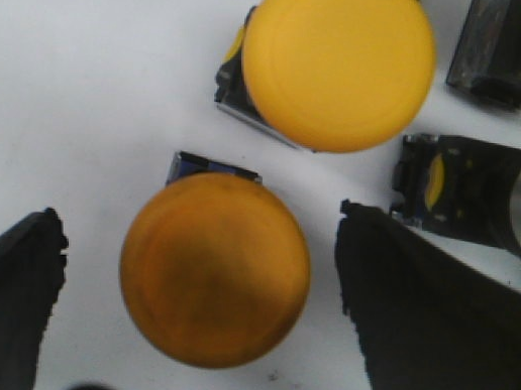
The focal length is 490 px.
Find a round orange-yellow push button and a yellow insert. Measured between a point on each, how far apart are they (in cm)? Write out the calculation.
Round orange-yellow push button: pixel (215, 284), depth: about 9.7 cm
Yellow insert: pixel (435, 181), depth: about 13.9 cm
Gap across the image: about 6.5 cm
Depth gap = 13.9 - 9.7 = 4.2 cm
Straight-line distance = sqrt(gap across the image^2 + depth gap^2) = sqrt(6.5^2 + 4.2^2) = 7.7 cm
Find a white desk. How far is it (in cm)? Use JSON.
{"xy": [27, 59], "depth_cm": 17.3}
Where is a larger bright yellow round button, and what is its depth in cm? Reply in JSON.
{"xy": [338, 56], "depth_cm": 9.9}
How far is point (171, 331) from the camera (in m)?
0.097
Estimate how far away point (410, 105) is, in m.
0.099
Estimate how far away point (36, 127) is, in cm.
17.2
